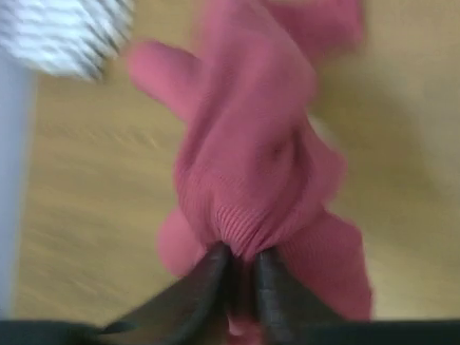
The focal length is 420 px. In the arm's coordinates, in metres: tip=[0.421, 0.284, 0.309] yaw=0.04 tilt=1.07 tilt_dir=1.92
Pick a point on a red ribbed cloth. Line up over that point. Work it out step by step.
Red ribbed cloth: pixel (259, 178)
Going straight down, the gripper lands at: (392, 244)
Error right in the image ≈ 0.012 m (as if seen from straight overhead; perspective puts the point's pixel left of the landing spot)
Error up in the image ≈ 0.023 m
Image right, in the arm's axes = (cos(yaw), sin(yaw)) = (cos(0.04), sin(0.04)) = (0.999, 0.040)
Image up, in the arm's axes = (-sin(yaw), cos(yaw)) = (-0.040, 0.999)
Move = error right * image right + error up * image up = 0.012 * (0.999, 0.040) + 0.023 * (-0.040, 0.999) = (0.011, 0.023) m
Goal = tip + move = (0.421, 0.284) + (0.011, 0.023) = (0.432, 0.307) m
Length of the move = sqrt(0.011^2 + 0.023^2) = 0.025 m
Already lined up (within 0.02 m)? 0.025 >= 0.02, so no
